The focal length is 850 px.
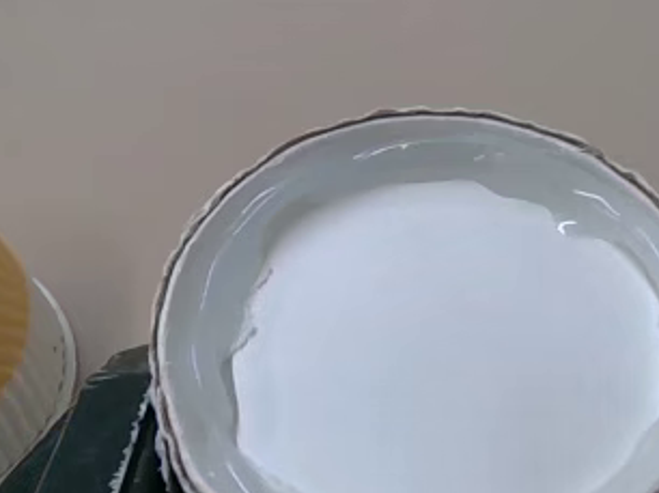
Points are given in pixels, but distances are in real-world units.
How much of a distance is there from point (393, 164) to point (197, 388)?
31 millimetres

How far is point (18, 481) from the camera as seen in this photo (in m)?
0.07

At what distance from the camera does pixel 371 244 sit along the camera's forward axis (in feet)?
0.28

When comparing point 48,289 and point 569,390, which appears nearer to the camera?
point 569,390

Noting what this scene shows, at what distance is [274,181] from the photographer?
0.09 metres

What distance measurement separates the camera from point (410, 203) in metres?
0.09

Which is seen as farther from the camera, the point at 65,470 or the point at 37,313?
the point at 37,313

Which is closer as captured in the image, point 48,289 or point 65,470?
point 65,470

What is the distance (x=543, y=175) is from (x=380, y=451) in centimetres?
3.3

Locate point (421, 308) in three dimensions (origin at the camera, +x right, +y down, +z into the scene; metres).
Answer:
(0.009, 0.006, 0.080)

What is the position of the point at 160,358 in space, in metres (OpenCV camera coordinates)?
(-0.015, 0.010, 0.075)

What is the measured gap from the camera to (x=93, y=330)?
0.613 feet

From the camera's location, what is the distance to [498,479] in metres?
0.07

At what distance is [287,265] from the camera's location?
0.08 meters

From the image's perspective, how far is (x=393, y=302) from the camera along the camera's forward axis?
0.265ft

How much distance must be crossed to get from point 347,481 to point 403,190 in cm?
3.2

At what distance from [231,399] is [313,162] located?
0.085 ft

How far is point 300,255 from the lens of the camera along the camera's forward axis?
8.4cm

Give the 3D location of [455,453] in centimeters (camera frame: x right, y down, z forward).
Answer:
(1.1, 1.7, 7.0)
